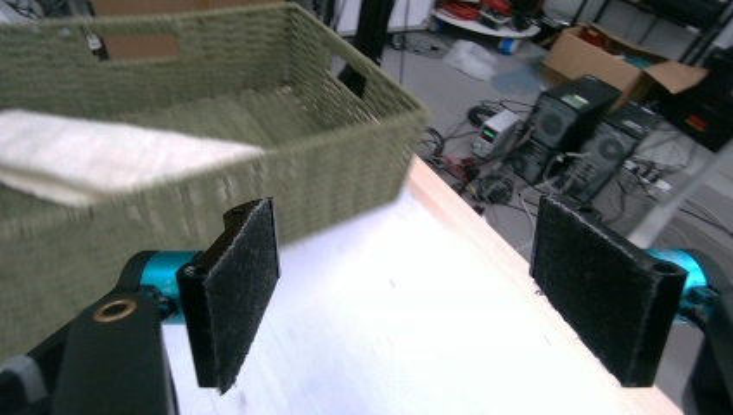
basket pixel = <329, 163>
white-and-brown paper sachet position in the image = White-and-brown paper sachet not found
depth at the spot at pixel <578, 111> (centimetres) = 133.7
